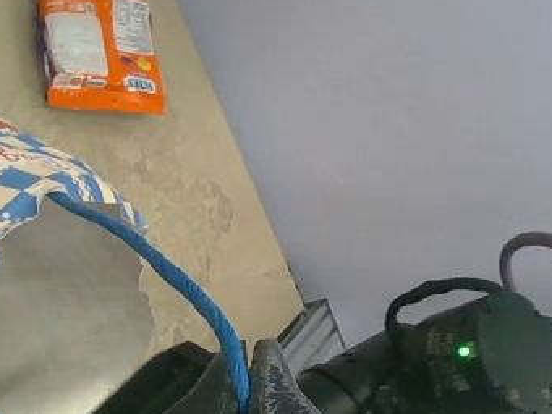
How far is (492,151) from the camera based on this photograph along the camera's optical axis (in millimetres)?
813

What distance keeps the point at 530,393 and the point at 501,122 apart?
0.582m

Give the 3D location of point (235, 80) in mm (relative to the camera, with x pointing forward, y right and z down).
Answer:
(943, -59, -186)

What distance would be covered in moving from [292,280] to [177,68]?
34.9 centimetres

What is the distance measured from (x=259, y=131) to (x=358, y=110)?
0.518 feet

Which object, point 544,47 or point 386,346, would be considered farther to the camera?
point 544,47

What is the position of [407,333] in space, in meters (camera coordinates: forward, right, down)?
(0.318, 0.067, 0.065)

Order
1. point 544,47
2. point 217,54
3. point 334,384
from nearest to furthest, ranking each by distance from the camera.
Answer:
point 334,384 < point 544,47 < point 217,54

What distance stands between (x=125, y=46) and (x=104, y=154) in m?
0.119

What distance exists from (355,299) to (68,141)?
0.505 m

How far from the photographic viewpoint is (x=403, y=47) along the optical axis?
82.6 cm

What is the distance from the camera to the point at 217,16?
0.927m

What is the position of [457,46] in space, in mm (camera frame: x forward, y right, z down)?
(796, 228, -201)

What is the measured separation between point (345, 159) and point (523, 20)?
29.2 cm

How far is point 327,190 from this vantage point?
93.1 centimetres

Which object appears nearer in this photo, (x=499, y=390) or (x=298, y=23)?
(x=499, y=390)

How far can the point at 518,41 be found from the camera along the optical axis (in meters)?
0.764

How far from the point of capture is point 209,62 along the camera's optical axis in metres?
0.952

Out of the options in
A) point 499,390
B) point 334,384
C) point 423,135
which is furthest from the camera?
point 423,135

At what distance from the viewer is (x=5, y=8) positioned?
25.01 inches

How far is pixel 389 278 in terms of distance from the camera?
0.931 meters

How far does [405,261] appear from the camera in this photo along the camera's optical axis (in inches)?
35.87

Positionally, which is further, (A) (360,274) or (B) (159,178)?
(A) (360,274)
